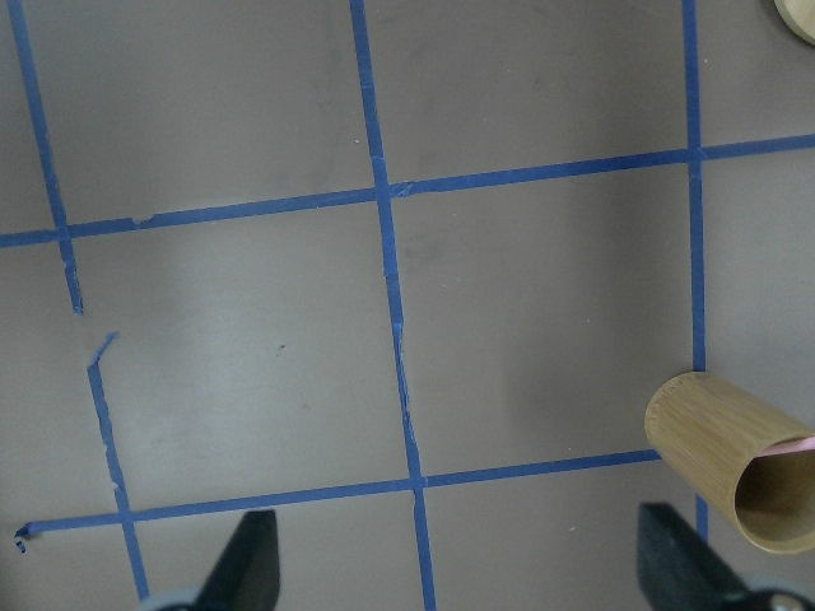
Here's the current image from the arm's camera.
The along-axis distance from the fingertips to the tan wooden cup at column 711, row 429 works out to 235 millimetres.
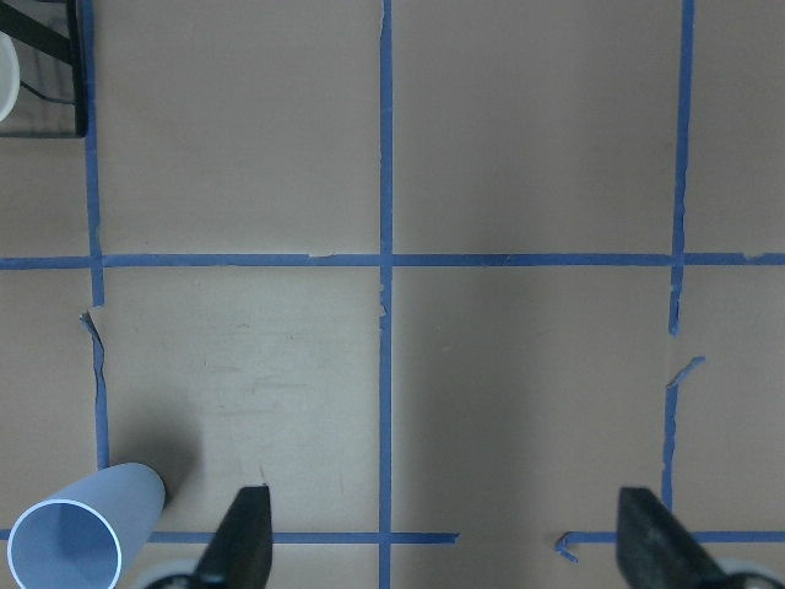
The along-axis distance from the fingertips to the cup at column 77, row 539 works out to 264 millimetres.
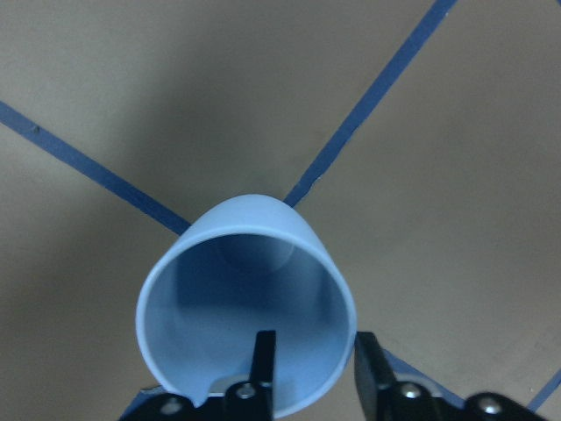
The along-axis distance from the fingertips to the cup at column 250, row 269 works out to 91 millimetres.
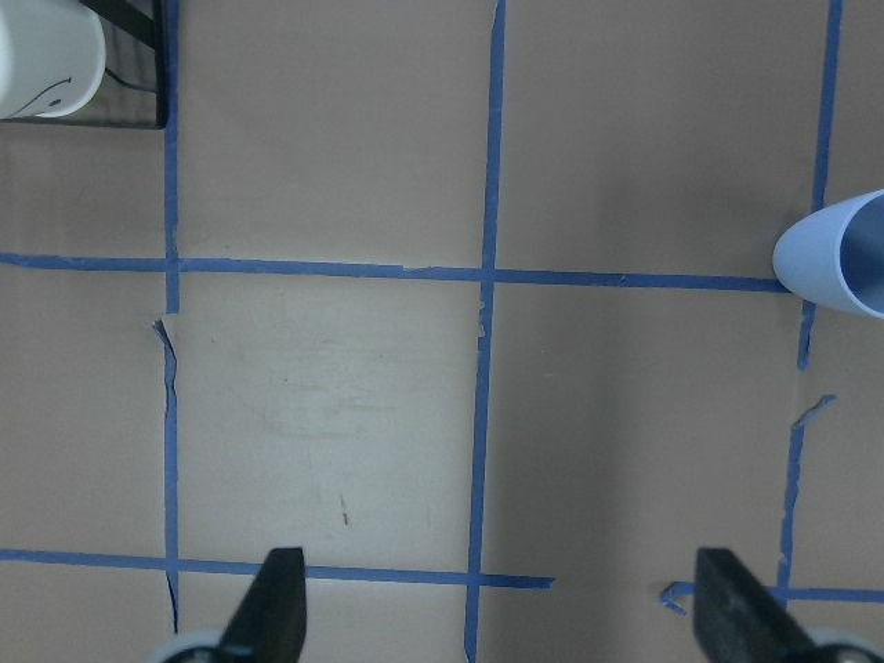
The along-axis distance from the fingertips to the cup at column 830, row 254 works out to 236 millimetres.
